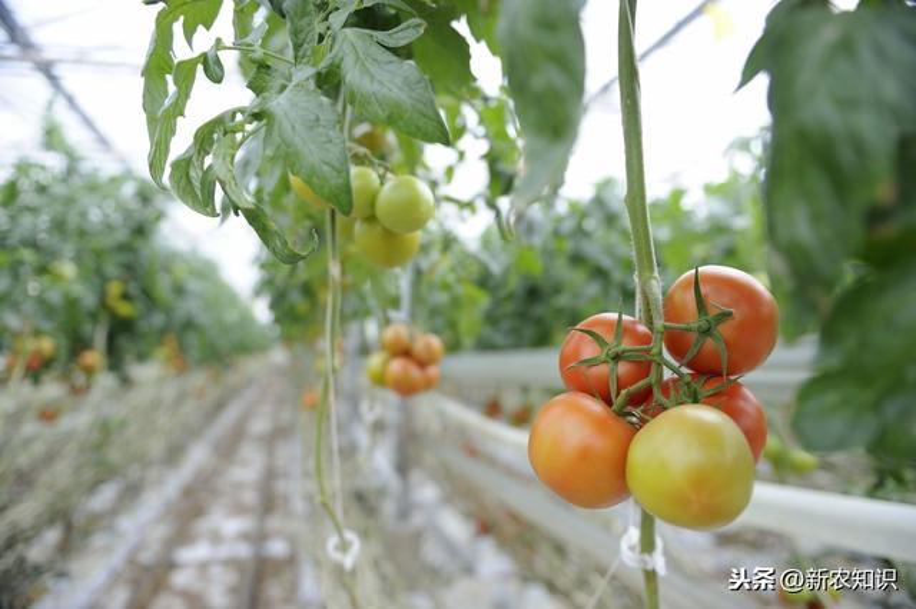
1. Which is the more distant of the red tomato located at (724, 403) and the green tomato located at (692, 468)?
the red tomato
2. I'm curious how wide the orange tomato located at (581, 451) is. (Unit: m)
~0.070 m
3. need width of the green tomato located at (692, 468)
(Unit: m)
~0.067 m
